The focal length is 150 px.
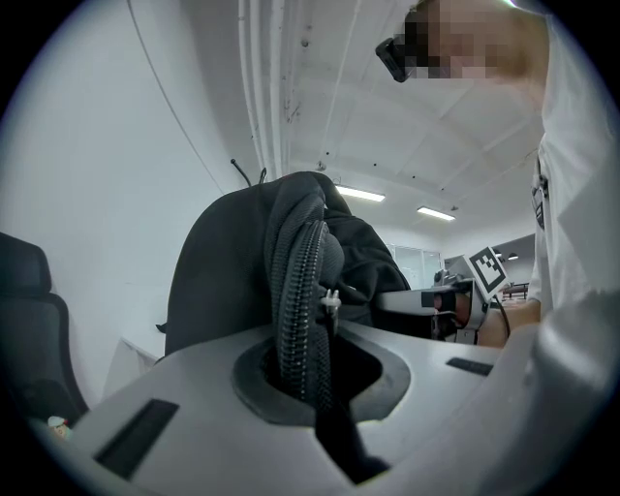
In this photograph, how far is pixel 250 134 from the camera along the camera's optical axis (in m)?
1.87

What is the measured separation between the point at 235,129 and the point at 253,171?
36.95 inches

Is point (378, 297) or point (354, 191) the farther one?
point (354, 191)

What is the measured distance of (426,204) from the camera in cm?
334.7

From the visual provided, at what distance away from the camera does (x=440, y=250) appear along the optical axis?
380.0 cm

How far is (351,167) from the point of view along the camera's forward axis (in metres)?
2.83

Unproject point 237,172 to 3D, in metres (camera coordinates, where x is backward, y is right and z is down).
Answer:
(-1.862, -1.070, -1.079)

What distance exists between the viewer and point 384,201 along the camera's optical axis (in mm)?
3506

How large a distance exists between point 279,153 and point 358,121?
155.3 centimetres

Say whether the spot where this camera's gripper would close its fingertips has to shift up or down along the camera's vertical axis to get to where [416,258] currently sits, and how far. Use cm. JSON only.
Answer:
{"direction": "down", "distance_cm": 26.7}

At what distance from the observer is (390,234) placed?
3666mm

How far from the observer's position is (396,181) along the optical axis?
290.2 centimetres

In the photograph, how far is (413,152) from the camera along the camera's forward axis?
7.491 feet

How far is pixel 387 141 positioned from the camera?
2215mm

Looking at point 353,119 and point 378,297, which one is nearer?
point 378,297

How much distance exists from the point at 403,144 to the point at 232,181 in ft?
10.02

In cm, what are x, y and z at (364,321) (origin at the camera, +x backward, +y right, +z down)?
(-17.3, 6.9, 9.7)

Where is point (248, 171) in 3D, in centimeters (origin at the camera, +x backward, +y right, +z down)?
(-219.8, -106.2, -126.9)

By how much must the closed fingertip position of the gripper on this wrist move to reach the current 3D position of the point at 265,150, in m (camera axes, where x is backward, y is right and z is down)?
(-1.484, -0.578, -1.262)

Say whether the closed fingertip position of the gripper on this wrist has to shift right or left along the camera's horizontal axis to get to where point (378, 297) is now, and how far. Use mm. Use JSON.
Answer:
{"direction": "right", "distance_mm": 83}

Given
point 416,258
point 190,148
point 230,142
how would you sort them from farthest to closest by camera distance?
point 416,258 > point 230,142 > point 190,148

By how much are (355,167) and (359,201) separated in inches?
39.46

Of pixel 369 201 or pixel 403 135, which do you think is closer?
pixel 403 135

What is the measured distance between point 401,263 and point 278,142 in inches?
152.81

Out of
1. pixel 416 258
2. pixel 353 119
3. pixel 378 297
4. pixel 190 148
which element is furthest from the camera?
pixel 416 258

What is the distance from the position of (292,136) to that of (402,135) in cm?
203.6

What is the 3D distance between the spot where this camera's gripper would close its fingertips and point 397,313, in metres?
0.12
